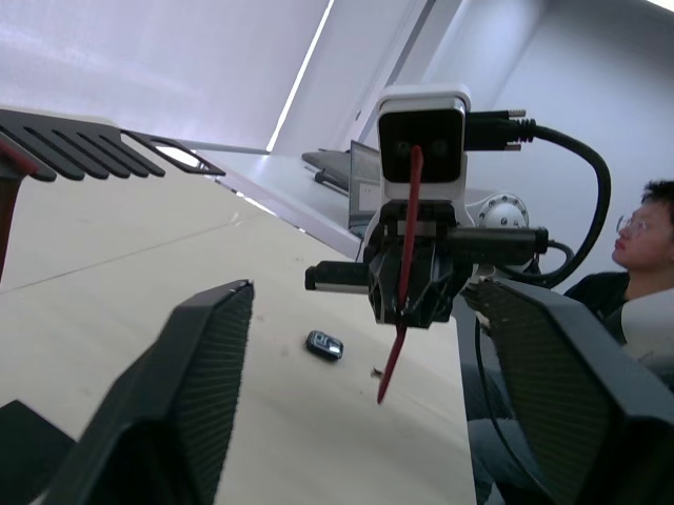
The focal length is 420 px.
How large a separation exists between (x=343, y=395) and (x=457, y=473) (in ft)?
0.387

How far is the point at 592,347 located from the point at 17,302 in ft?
1.142

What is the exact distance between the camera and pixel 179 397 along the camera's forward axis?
58mm

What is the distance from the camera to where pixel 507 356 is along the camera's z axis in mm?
88

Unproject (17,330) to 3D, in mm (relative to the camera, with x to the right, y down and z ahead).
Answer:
(-209, 51, 268)

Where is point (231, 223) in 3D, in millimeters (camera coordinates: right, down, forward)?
(-159, -43, 620)

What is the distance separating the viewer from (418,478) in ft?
1.074

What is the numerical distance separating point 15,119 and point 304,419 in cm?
26.9

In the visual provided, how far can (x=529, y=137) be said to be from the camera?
0.201 meters

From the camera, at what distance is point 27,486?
0.194 metres

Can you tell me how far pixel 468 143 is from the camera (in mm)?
207

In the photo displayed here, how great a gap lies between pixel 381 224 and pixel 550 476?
0.164 metres

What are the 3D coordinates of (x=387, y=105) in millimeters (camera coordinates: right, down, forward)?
(23, -70, 198)

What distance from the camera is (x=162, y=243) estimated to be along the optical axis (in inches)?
17.95

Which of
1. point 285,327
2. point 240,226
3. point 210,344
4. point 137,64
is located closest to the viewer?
point 210,344

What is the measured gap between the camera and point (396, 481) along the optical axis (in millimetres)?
311

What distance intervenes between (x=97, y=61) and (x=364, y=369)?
83.3cm

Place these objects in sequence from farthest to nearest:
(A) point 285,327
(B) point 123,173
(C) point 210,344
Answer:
(A) point 285,327 > (B) point 123,173 > (C) point 210,344

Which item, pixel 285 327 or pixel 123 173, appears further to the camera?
pixel 285 327

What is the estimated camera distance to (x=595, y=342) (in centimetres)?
6.5

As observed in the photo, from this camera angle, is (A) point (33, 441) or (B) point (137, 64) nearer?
(A) point (33, 441)

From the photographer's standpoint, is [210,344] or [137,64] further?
[137,64]

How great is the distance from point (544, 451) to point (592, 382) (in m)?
0.020
